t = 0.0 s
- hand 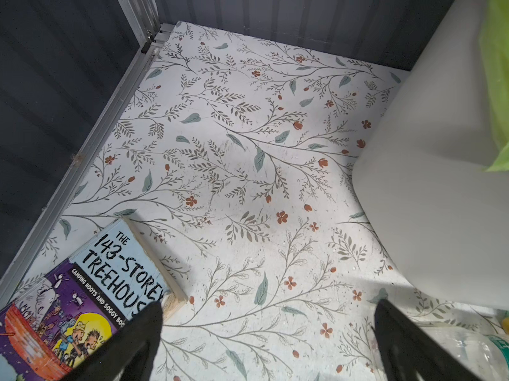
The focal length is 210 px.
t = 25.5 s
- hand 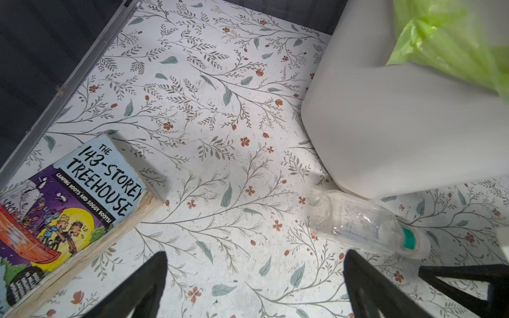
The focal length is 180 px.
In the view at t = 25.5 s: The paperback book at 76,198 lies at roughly 21 centimeters from the camera.
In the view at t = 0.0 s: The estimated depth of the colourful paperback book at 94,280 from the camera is 25 centimeters.
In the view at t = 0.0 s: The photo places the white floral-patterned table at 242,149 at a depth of 33 centimeters.
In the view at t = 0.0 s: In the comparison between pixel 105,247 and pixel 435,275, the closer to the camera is pixel 435,275.
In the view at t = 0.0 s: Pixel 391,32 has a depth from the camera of 38 centimeters.
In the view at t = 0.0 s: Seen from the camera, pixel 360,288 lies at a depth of 26 centimeters.
